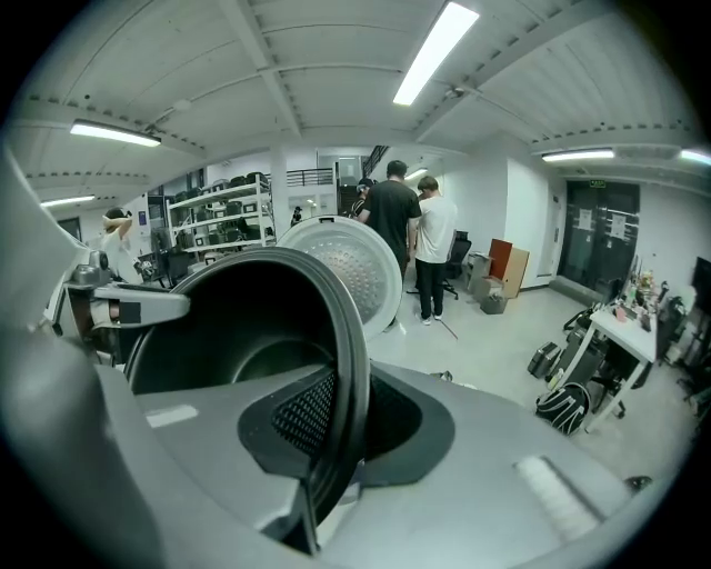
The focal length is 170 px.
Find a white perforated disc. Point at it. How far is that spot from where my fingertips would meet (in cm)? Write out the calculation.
Where the fingertips would meet: pixel (342, 358), depth ~ 10.7 cm
White perforated disc: pixel (359, 263), depth ~ 30.5 cm
Forward = object depth - fingertip depth = 30.5 - 10.7 = 19.8 cm
Right of the fingertips ~ 1.9 cm
Down from the fingertips ~ -8.2 cm
Distance = sqrt(forward**2 + right**2 + down**2) = sqrt(19.8**2 + 1.9**2 + (-8.2)**2) = 21.5 cm
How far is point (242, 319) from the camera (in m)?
0.161
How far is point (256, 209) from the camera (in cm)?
234.3
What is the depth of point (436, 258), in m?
1.706
